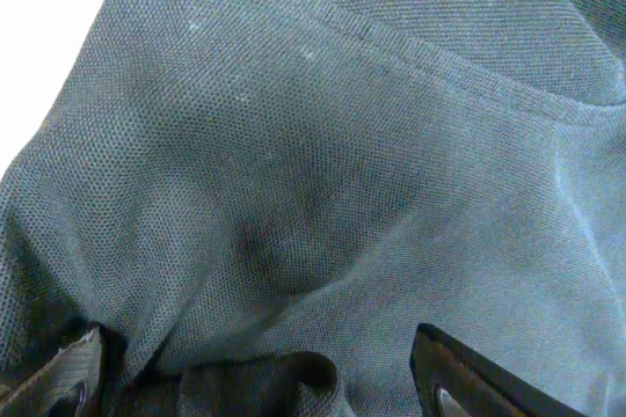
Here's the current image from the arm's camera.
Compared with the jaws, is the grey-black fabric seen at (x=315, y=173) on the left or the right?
right
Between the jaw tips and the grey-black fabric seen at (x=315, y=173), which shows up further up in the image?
the grey-black fabric seen at (x=315, y=173)
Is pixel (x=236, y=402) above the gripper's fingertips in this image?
no
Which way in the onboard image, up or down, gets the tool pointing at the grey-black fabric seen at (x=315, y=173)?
up
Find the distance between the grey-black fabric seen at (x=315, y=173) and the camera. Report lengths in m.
0.102
